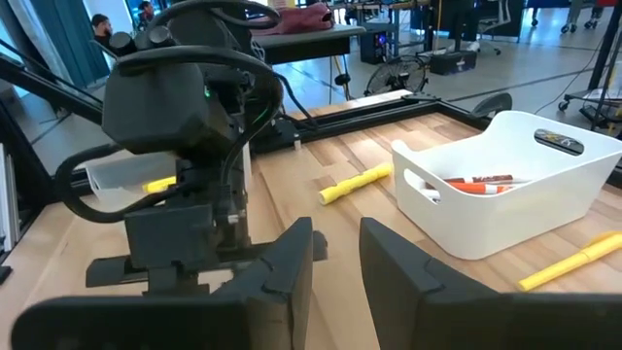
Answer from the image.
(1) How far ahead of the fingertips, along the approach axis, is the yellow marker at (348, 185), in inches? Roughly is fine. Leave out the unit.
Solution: 11
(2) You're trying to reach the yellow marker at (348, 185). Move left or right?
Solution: right
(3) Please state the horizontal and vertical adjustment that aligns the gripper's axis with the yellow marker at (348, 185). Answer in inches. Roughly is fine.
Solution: right by 2, down by 4
